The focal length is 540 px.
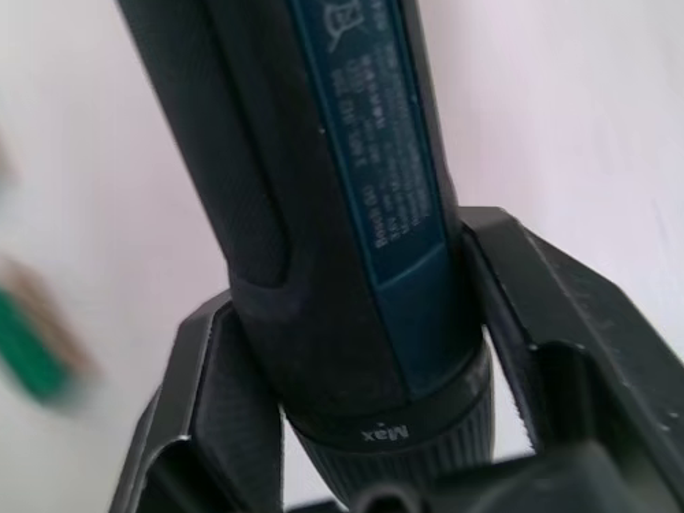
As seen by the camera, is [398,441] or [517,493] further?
[398,441]

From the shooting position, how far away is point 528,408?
0.064 meters

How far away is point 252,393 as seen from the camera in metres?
0.076

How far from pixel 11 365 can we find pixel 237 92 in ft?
0.514

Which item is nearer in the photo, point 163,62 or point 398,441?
point 163,62

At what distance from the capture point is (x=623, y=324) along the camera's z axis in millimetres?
63

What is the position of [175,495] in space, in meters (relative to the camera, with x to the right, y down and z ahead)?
(-0.019, 0.028, 0.061)

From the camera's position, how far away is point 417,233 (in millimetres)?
67

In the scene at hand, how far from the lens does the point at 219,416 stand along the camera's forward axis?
0.218 feet

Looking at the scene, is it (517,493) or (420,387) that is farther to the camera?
(420,387)

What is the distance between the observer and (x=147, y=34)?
0.181ft

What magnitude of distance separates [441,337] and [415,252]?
1.5 centimetres

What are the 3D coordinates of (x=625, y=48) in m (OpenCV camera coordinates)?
(0.071, -0.052, 0.136)

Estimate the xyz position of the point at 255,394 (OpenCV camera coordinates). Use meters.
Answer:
(-0.013, 0.020, 0.077)

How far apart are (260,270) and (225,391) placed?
0.056ft

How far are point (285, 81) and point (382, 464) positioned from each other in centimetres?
5.7

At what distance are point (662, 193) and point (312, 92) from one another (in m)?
0.120

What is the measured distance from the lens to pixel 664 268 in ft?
0.467

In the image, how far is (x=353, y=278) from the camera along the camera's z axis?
0.065 m

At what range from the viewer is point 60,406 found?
0.174 metres
